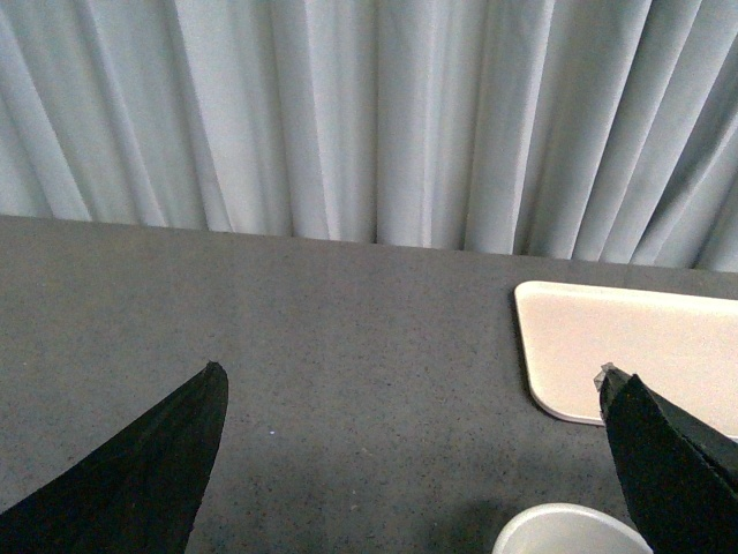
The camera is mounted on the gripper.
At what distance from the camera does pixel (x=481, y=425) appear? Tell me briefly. From the viewpoint of this photo, pixel (x=481, y=425) is 15.5 inches away.
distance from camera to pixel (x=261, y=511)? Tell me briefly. Seen from the camera, pixel (x=261, y=511) lies at a depth of 12.7 inches.
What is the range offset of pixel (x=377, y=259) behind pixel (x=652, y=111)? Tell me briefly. The distance from the camera to pixel (x=377, y=259) exceeds that to pixel (x=652, y=111) by 6.0 inches.
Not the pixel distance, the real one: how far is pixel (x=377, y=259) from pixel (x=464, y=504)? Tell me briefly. The distance separating pixel (x=377, y=259) and pixel (x=464, y=504) is roughly 15.4 inches.
